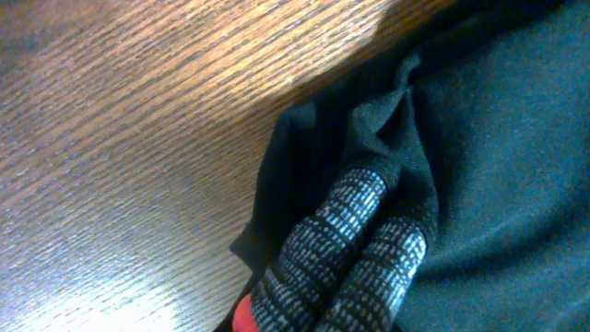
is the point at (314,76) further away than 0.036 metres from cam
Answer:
Yes
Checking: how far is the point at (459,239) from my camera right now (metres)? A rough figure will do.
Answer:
0.10
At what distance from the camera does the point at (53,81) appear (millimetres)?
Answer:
80
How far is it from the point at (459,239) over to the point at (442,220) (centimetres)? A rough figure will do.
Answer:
1
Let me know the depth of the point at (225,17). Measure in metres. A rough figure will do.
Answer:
0.08
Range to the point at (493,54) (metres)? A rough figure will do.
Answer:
0.09
